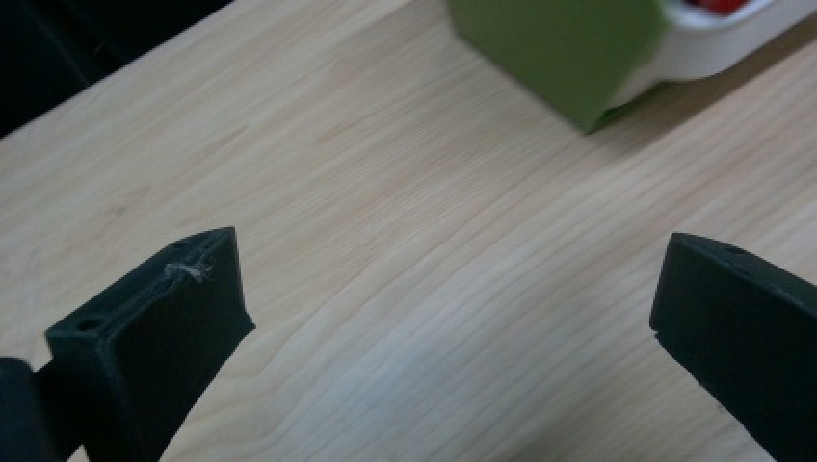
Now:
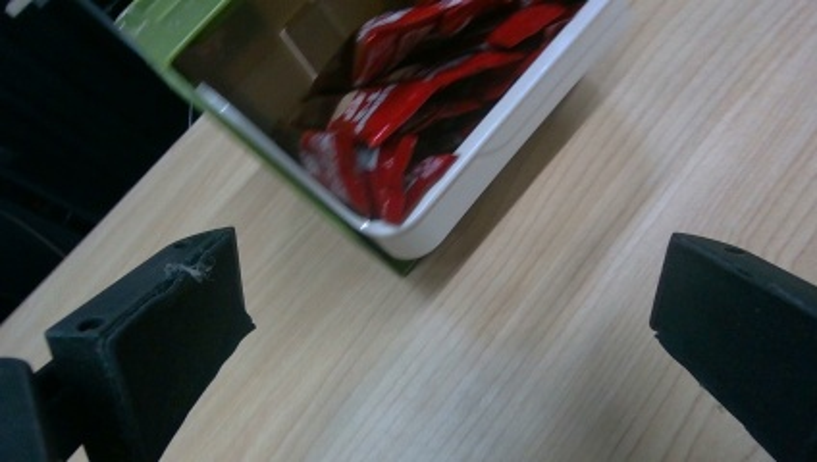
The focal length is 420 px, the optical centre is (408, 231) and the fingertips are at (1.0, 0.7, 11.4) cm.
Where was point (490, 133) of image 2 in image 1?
out of view
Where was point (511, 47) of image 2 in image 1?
out of view
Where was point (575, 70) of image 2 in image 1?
out of view
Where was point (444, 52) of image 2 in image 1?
out of view
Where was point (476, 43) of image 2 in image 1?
out of view
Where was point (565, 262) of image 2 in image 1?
[799, 153]
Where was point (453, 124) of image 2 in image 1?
out of view
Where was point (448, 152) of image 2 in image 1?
out of view
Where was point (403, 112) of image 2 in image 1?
out of view
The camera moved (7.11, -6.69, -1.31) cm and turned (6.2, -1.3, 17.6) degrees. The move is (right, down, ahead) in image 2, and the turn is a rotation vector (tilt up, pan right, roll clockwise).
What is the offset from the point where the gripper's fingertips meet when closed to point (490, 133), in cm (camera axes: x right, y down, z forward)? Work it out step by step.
Same point in image 1: out of view, so can't triangulate
Depth by eye ≈ 13.3 cm
Right of the camera = (x - centre x) × depth / focal length = (490 - 408) × 13.3 / 420 = 2.6 cm
Down from the camera = (y - centre y) × depth / focal length = (133 - 231) × 13.3 / 420 = -3.1 cm
Offset = (right, down, depth) - fingertips = (2.6, -3.1, 13.3) - (1.0, 0.7, 11.4) = (1.6, -3.8, 1.9) cm
Would the fingertips close on that exact spot? no
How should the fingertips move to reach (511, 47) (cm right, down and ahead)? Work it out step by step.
Same point in image 1: out of view, so can't triangulate
Depth by eye ≈ 13.5 cm
Right of the camera = (x - centre x) × depth / focal length = (511 - 408) × 13.5 / 420 = 3.3 cm
Down from the camera = (y - centre y) × depth / focal length = (47 - 231) × 13.5 / 420 = -5.9 cm
Offset = (right, down, depth) - fingertips = (3.3, -5.9, 13.5) - (1.0, 0.7, 11.4) = (2.3, -6.6, 2.1) cm
Would the fingertips close on that exact spot? no
